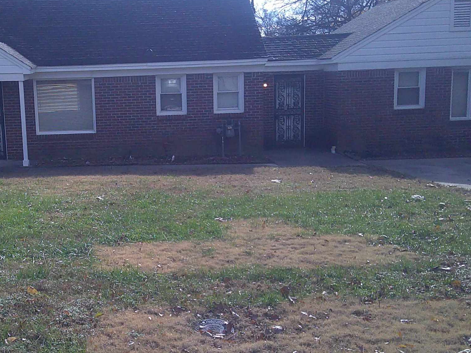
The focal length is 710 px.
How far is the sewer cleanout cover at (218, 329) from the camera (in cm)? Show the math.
Endpoints: (197, 326), (234, 331)
True size ~ 35.3 cm
Apparent size = sqrt((234 - 197)**2 + (331 - 326)**2) = 37 px
Distance = focal length * true size / apparent size = 710 * 35.3 / 37 = 677.4 cm
